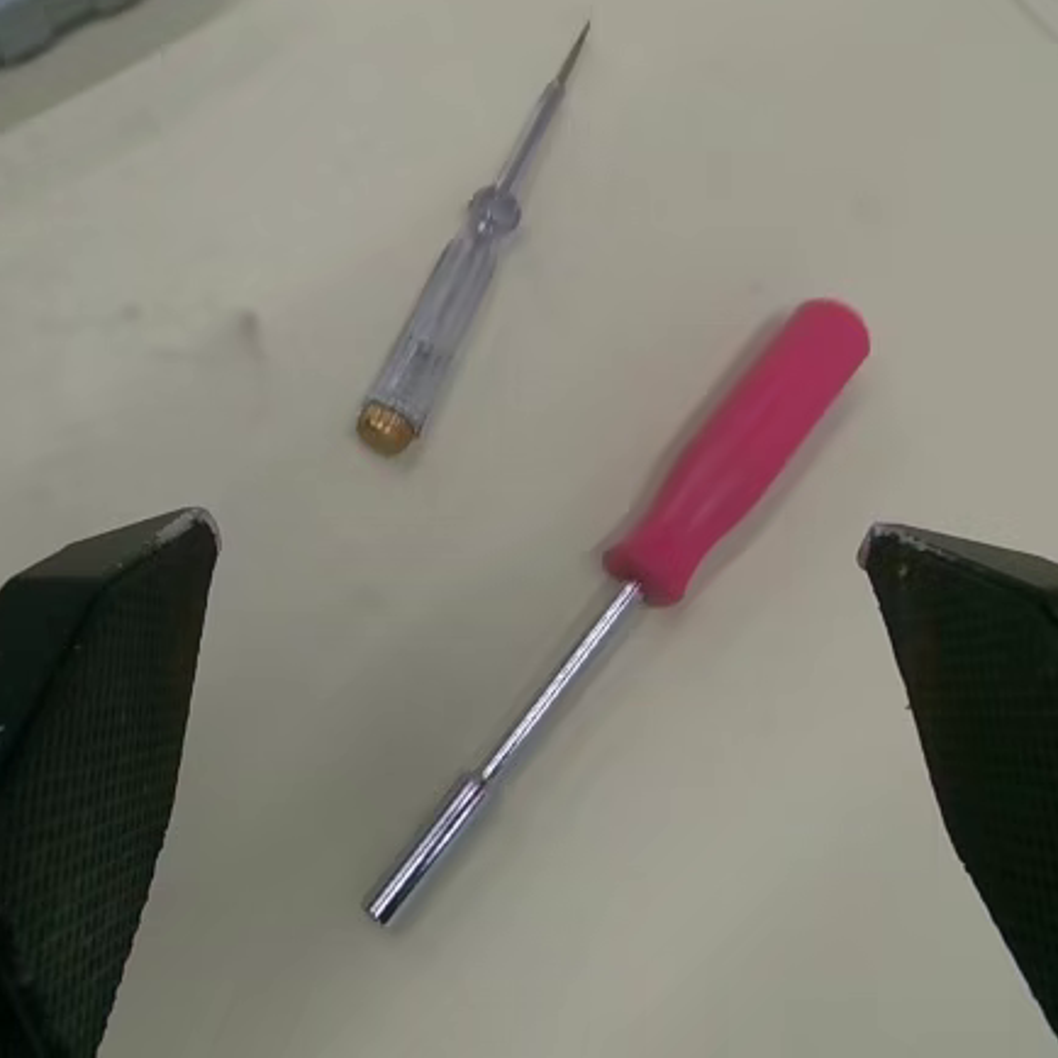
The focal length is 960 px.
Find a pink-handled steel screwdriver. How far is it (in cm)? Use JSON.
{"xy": [730, 461], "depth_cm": 20.7}
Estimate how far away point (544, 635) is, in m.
0.205
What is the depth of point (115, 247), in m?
0.211
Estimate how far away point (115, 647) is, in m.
0.074
